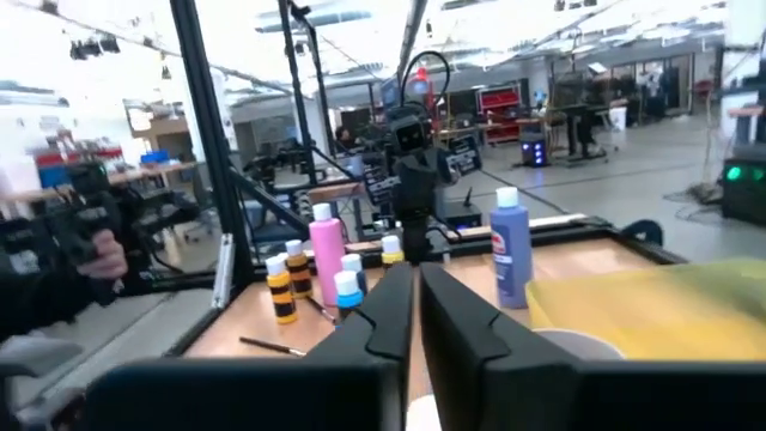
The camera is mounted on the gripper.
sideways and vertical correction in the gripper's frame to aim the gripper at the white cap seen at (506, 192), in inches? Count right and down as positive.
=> [6.1, 4.0]
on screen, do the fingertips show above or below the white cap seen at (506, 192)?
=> below
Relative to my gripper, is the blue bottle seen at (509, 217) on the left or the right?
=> right
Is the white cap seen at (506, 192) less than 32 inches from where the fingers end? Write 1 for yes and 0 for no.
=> 1
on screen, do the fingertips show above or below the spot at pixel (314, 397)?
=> above
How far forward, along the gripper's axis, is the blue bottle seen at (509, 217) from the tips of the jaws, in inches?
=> 14.8
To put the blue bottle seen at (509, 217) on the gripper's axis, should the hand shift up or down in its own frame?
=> down
